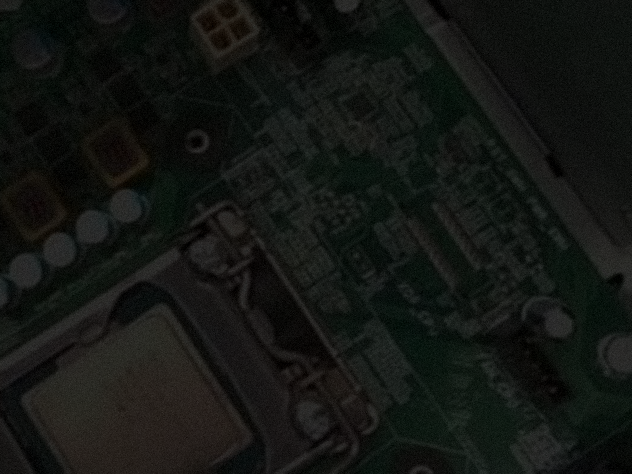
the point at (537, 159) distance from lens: 20.1 centimetres
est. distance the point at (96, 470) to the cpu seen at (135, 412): 1.3 centimetres
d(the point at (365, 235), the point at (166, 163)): 4.1 centimetres
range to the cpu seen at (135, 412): 17.4 centimetres
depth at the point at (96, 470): 17.3 centimetres
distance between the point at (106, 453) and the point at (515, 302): 8.3 centimetres
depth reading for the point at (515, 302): 19.2 centimetres
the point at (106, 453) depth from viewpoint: 17.4 centimetres
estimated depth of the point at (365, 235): 18.9 centimetres
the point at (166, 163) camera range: 18.4 centimetres
